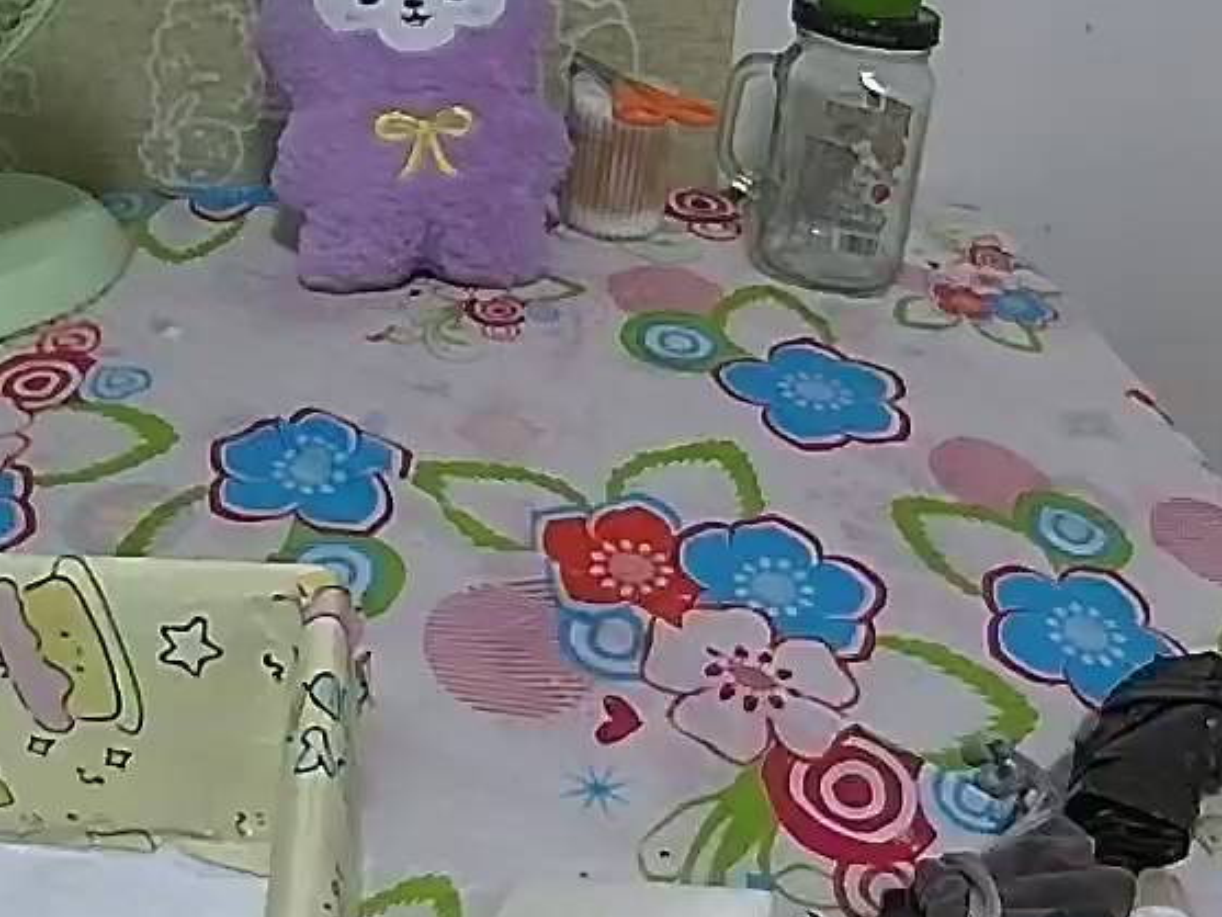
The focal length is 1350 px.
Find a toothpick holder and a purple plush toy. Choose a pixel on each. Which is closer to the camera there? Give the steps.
Toothpick holder: at (617, 161), depth ≈ 66.3 cm
Purple plush toy: at (409, 73), depth ≈ 59.2 cm
Comparison: 59.2 < 66.3
Closer: purple plush toy
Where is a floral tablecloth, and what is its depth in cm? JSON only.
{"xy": [639, 556], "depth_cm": 46.1}
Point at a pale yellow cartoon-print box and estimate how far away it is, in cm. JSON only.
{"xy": [25, 709], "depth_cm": 31.1}
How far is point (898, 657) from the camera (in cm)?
42.0
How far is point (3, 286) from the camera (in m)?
0.589
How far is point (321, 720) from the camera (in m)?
0.256
